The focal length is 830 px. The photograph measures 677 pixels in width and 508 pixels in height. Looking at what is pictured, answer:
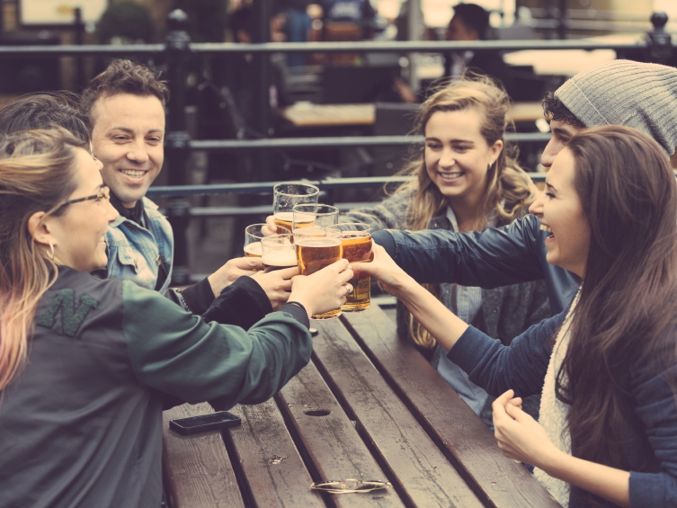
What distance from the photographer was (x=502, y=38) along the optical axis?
7777 mm

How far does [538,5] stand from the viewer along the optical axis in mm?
14758

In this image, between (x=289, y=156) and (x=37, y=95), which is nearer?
(x=37, y=95)

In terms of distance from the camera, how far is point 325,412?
195 cm

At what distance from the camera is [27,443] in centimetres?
140

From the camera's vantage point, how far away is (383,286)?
7.13 ft

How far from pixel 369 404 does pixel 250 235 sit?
51 centimetres

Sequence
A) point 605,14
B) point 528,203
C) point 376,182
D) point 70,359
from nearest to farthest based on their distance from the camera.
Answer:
point 70,359, point 528,203, point 376,182, point 605,14

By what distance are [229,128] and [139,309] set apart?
4.34 metres

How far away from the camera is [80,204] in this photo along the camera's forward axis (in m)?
1.52

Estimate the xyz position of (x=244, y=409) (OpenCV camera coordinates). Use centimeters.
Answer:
(-22, 37, 197)

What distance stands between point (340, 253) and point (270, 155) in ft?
11.0

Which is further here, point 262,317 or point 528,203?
point 528,203

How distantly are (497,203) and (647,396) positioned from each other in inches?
55.1

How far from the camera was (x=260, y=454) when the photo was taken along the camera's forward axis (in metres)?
1.74

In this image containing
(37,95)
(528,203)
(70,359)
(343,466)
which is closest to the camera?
(70,359)

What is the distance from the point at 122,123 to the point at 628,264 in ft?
4.83

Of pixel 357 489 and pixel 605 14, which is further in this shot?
pixel 605 14

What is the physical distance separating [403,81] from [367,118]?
140cm

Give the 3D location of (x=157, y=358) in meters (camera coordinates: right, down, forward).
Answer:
(-0.31, 0.18, 1.45)

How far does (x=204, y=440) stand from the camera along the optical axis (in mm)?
1817

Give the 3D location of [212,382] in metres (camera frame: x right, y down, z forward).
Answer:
(-0.23, 0.23, 1.50)

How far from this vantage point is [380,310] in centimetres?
275
